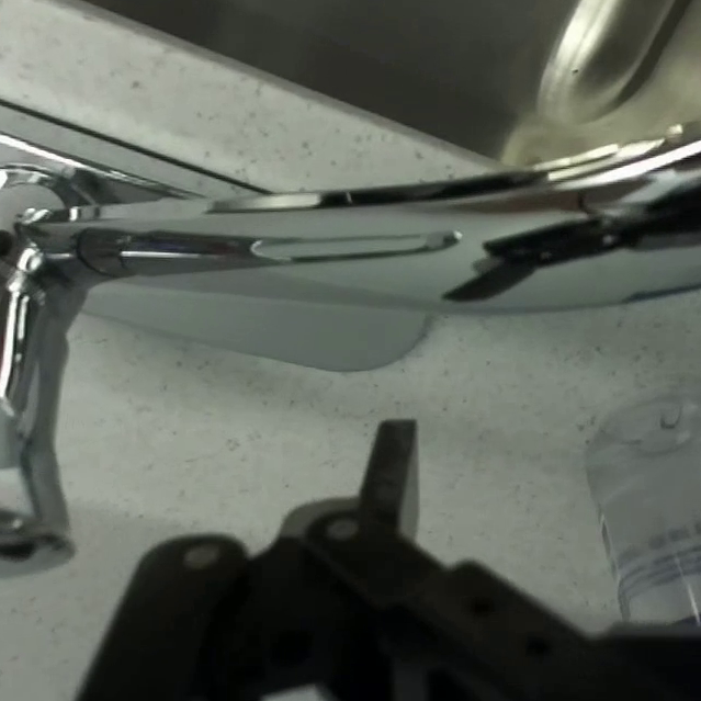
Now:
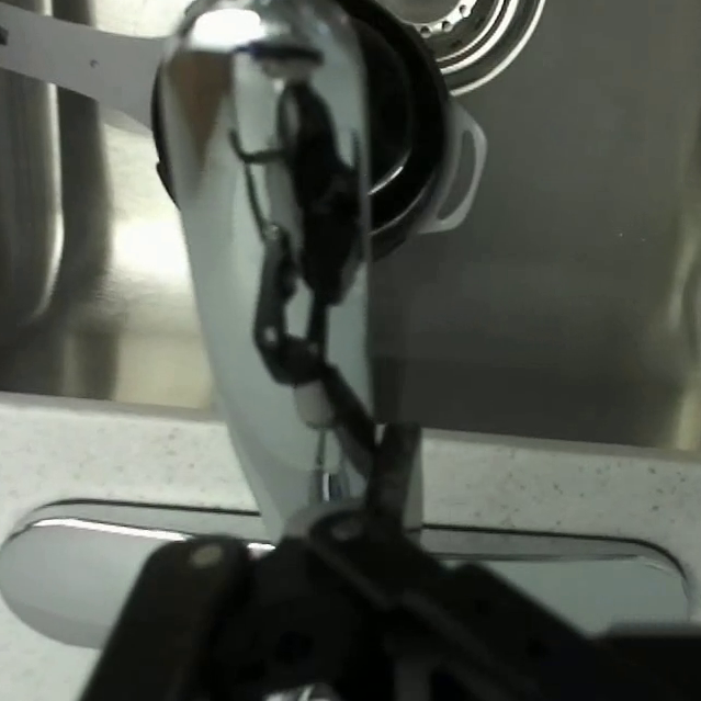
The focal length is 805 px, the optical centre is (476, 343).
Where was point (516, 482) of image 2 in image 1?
[255, 123]
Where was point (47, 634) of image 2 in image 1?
out of view
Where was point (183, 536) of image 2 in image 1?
out of view
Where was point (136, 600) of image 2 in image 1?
on the gripper
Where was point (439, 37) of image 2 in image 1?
out of view
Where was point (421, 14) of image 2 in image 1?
out of view
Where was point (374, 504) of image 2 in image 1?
on the gripper
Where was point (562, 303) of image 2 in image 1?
out of view
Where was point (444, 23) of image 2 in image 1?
out of view
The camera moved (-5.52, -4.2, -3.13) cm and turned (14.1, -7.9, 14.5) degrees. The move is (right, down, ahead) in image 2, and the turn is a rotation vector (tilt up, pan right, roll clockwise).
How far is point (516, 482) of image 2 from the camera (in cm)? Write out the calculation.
Same point in image 1: (255, 123)
Lens distortion: small
With the camera's turn undone = (255, 123) rotated by (-14.1, 7.9, -14.5) degrees = (354, 373)
Shift in x = 354 - 516 = -162 px
Pixels from centre = 354 - 476 = -122 px
Depth = (focal length * move right - pixels from centre * move ahead) / shift = (805 * (-5.52) - (-122) * (-3.13)) / (-162) = (-4443.6 - 381.86) / (-162) = -4825.46 / (-162) = 29.8 cm
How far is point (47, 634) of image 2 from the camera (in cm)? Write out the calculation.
Same point in image 1: out of view, so can't triangulate
Estimated depth ~ 29.5 cm
